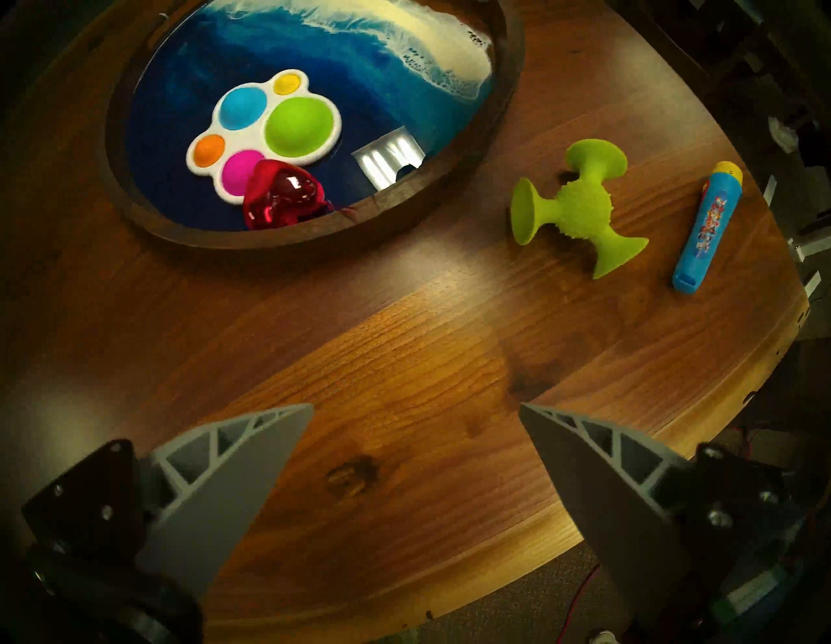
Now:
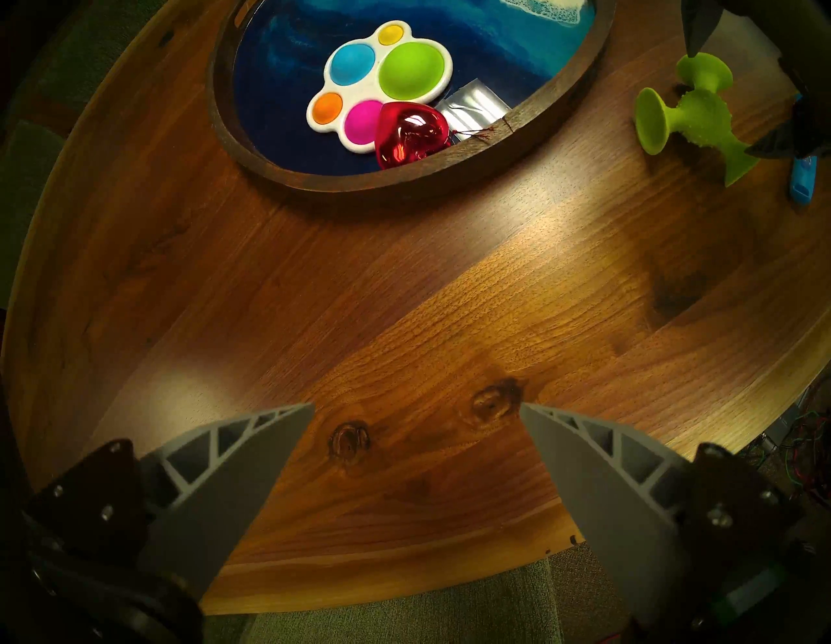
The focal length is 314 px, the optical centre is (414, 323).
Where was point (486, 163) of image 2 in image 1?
[356, 237]
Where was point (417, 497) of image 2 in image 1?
[270, 572]
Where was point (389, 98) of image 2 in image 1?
[271, 152]
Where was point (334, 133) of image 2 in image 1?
[210, 178]
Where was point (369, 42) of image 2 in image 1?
[264, 88]
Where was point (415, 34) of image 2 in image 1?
[310, 88]
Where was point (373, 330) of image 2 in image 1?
[228, 395]
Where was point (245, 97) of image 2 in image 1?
[137, 123]
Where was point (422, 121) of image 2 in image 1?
[298, 184]
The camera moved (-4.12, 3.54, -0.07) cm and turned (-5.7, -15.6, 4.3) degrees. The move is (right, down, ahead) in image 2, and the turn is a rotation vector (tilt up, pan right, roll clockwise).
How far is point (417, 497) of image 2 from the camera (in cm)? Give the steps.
Match in image 1: (270, 572)
Lens distortion: too large to triangulate
Estimated depth ≈ 27.9 cm
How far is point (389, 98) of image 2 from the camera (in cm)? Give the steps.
Match in image 1: (271, 152)
Lens distortion: too large to triangulate
Estimated depth ≈ 25.9 cm
